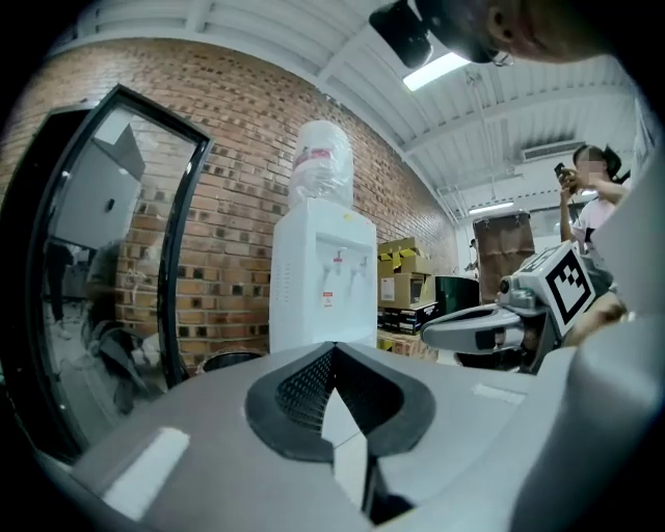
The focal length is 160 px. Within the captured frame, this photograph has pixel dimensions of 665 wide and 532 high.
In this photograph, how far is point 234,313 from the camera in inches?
23.57

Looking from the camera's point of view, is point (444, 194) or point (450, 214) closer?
point (444, 194)

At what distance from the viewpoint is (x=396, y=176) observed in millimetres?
1826

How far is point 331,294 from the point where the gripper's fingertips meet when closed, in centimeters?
34.4

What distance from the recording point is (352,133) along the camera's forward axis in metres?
1.322

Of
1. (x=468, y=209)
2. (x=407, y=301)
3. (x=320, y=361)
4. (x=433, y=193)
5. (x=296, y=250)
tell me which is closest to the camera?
(x=320, y=361)

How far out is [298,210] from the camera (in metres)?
0.432

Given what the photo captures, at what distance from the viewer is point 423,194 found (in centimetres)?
254.1

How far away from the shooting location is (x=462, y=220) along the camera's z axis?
4157 millimetres

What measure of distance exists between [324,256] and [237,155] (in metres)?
0.746

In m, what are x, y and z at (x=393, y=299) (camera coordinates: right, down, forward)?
(0.405, 0.233, 0.985)

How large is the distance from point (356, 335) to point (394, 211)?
1.543m

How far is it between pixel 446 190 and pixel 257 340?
4839 mm

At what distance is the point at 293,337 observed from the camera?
1.289 ft

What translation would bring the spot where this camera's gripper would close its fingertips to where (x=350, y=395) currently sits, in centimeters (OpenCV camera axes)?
(0.3, 2.7, -3.1)

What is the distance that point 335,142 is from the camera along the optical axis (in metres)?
0.539

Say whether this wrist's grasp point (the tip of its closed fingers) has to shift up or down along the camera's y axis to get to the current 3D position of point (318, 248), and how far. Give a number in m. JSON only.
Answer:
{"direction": "up", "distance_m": 0.098}

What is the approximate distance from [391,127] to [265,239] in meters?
2.931

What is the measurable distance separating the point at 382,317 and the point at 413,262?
0.440 m

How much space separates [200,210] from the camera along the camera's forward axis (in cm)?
53.7

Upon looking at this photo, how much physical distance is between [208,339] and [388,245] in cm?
116.0

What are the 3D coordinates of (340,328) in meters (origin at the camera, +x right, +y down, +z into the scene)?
(0.025, 0.196, 0.457)

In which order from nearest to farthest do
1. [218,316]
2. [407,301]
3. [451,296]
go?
1. [218,316]
2. [407,301]
3. [451,296]

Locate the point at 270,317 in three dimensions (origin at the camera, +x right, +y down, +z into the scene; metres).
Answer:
(-0.230, 0.197, 0.546)

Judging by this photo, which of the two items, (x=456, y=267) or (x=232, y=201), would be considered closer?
(x=232, y=201)

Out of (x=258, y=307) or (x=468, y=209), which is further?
(x=468, y=209)

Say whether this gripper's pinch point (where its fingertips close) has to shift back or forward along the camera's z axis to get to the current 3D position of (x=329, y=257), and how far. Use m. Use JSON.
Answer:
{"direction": "forward", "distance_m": 0.349}
